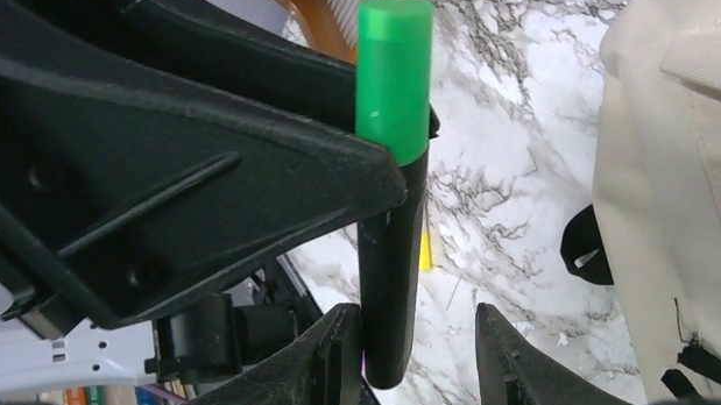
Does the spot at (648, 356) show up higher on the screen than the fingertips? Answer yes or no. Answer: No
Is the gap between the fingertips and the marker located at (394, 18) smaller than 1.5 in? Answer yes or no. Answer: No
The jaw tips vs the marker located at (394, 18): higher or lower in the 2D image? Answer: Lower
